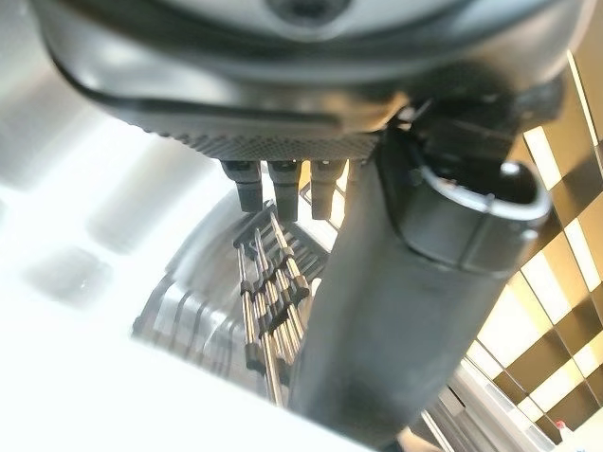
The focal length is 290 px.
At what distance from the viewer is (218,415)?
0.431 ft

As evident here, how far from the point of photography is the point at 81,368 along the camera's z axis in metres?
0.125

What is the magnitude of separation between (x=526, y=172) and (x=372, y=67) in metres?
0.039

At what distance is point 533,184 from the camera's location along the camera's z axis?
0.057 meters

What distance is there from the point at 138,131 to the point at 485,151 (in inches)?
14.90

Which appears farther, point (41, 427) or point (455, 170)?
point (41, 427)

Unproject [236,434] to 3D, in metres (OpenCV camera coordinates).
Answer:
(-0.027, 0.087, 0.117)

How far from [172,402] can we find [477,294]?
0.139 m

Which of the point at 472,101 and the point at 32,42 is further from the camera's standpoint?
the point at 32,42

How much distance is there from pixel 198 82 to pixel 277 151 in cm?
2.9

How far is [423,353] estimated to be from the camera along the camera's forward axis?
0.219ft

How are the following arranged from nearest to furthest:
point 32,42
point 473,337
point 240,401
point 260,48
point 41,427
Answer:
point 260,48
point 473,337
point 41,427
point 240,401
point 32,42

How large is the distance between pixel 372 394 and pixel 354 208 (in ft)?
0.169

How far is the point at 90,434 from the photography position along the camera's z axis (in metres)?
0.099

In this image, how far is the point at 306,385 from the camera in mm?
89

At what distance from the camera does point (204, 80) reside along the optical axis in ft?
0.167

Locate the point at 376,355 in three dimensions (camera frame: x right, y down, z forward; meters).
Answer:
(0.019, 0.033, 0.070)

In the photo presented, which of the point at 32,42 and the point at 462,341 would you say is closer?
the point at 462,341

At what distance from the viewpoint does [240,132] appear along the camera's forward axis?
0.063 m

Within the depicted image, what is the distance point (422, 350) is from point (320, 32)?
2.68 inches

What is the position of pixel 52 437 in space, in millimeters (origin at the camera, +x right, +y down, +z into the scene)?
(-85, 72, 96)

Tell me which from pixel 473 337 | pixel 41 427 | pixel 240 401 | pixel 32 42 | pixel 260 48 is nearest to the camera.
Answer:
pixel 260 48

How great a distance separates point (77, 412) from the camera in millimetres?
106
